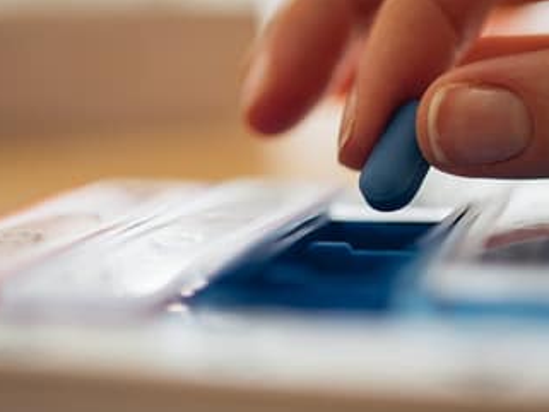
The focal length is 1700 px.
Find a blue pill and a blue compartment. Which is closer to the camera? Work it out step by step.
Blue pill: at (395, 163), depth ≈ 27.0 cm
Blue compartment: at (324, 269), depth ≈ 24.0 cm
Compare the depths: 24.0 < 27.0
Answer: blue compartment
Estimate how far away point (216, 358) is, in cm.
20.0
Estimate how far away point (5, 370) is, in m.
0.20
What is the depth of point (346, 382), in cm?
19.6
